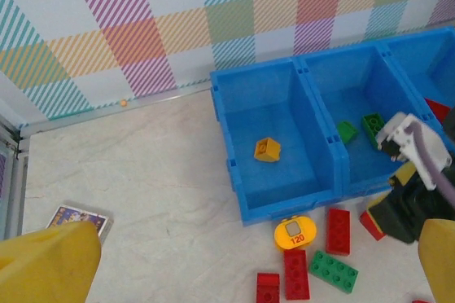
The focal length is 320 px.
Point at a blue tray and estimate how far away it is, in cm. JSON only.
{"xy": [263, 99], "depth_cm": 61.1}
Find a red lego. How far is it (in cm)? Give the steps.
Location: (295, 265)
Edge pixels: (285, 275), (307, 274)
Size in the image = sqrt((307 - 285)^2 + (275 - 274)^2) = 22 px
Physical size: about 3.1 cm
Distance from the camera = focal length * physical size / size in the image = 320 * 3.1 / 22 = 45.1 cm
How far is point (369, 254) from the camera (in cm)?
47.8
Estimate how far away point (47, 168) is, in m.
0.564
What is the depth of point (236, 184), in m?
0.433
